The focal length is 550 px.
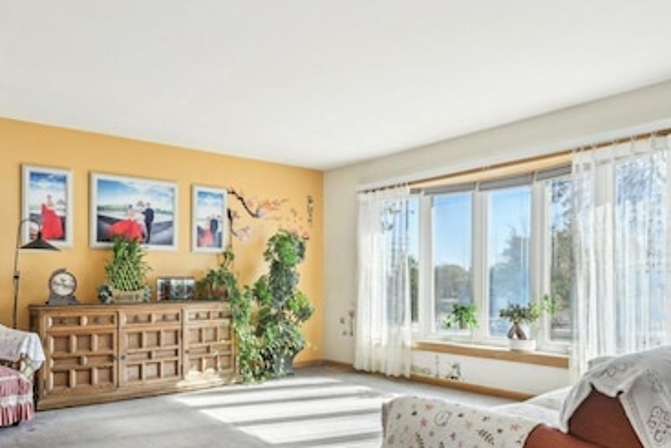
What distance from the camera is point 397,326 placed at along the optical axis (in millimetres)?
5913

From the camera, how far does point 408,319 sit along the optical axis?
5839mm

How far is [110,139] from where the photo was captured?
212 inches

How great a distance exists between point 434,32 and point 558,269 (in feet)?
8.33

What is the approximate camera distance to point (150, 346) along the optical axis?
4.99 m

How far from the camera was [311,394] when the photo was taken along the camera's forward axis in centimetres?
501

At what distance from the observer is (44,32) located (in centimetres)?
323

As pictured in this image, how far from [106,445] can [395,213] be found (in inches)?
148

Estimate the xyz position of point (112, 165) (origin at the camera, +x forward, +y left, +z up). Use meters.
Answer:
(5.37, 2.18, 0.55)

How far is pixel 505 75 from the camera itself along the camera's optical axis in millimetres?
3938

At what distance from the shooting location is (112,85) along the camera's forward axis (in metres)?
4.07

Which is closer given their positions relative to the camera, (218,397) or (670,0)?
(670,0)

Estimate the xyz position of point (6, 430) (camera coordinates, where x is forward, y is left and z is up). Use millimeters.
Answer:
(3737, 2358, -1483)

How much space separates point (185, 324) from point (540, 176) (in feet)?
11.8

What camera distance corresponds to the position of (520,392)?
4817mm

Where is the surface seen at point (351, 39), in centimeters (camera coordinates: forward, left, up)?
(336, -9, 107)

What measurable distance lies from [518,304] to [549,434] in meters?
3.60

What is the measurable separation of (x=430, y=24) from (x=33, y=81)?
110 inches

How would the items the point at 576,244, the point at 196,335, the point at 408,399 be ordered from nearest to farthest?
1. the point at 408,399
2. the point at 576,244
3. the point at 196,335

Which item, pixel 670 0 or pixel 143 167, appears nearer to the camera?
pixel 670 0

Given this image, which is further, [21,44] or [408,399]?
[21,44]

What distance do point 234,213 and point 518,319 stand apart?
127 inches

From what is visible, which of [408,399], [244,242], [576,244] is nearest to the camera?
[408,399]
